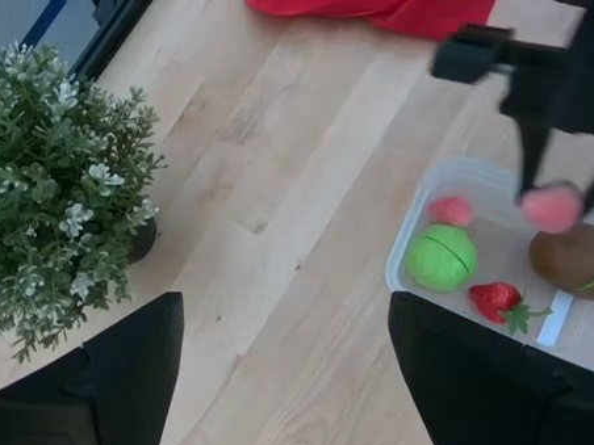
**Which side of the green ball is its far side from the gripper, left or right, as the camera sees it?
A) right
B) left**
A

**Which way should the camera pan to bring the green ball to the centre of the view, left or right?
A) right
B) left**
A

